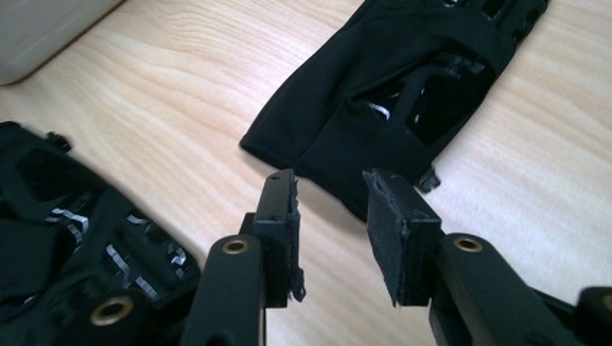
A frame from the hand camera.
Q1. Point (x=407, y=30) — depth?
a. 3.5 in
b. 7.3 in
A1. b.

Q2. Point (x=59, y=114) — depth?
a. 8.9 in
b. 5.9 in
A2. a.

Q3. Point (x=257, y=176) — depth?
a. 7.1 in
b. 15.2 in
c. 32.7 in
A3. a.

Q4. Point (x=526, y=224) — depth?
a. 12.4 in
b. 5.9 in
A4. b.

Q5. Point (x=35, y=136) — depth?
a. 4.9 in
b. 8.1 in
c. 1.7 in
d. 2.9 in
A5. b.

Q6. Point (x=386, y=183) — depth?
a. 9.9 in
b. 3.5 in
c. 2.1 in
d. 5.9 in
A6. b.

